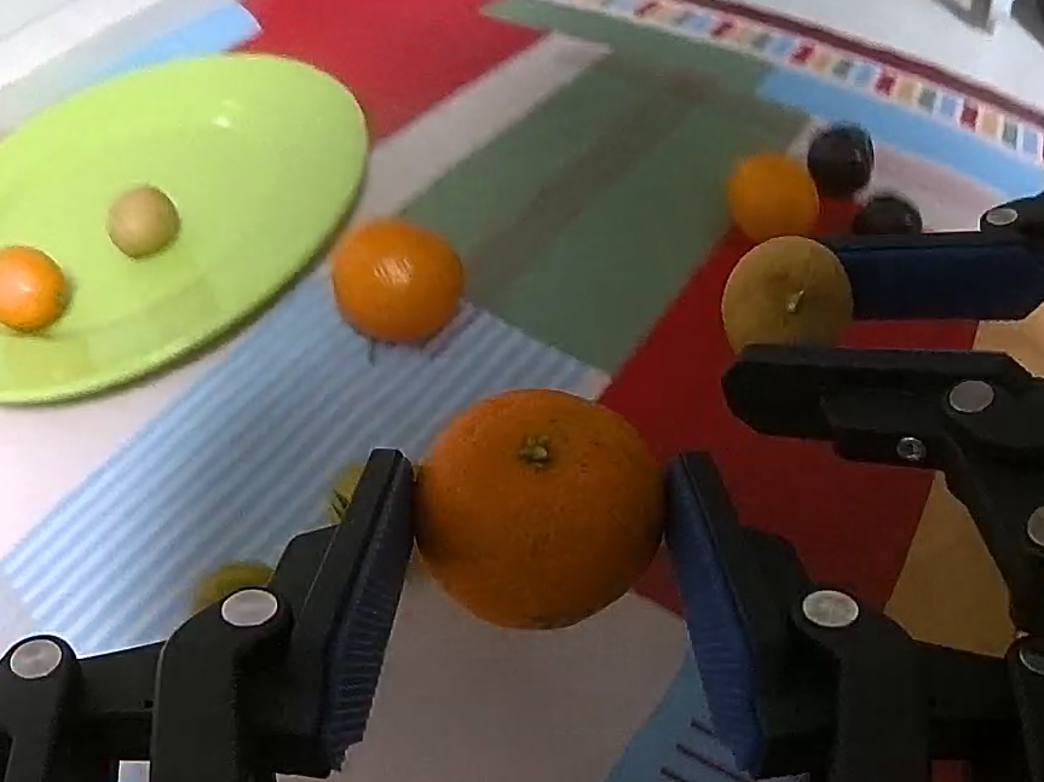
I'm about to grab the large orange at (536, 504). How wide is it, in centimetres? 3.7
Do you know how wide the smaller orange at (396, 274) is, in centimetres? 3.9
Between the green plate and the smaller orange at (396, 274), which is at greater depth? green plate
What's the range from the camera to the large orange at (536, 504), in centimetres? 10.2
